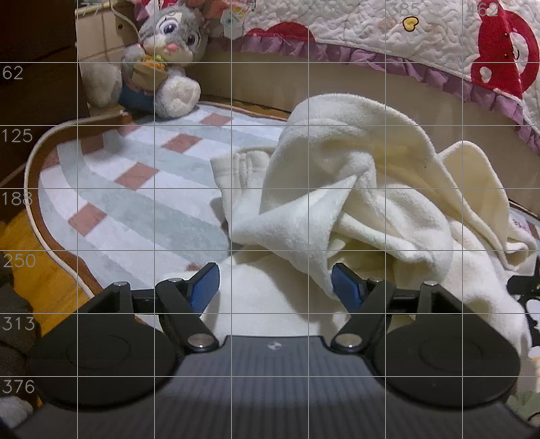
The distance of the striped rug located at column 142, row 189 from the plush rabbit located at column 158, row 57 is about 35.4 centimeters.
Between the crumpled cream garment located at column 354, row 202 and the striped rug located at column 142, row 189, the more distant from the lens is the striped rug.
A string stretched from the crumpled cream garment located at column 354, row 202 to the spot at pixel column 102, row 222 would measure 35.6 centimeters.
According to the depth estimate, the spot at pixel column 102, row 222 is 32.1 centimeters from the camera.
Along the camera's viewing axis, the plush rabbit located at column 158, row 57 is 48.5 centimeters out.
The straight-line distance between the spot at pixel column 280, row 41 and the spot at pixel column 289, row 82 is 11.6 centimeters.
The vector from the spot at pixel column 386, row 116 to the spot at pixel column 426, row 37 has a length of 45.2 centimeters.
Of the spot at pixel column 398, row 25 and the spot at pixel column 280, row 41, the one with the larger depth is the spot at pixel column 280, row 41.
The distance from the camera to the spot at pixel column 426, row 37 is 36.3 centimeters.
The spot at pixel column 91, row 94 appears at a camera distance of 42.8 centimeters.
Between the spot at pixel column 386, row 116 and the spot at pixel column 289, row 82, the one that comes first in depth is the spot at pixel column 386, row 116.
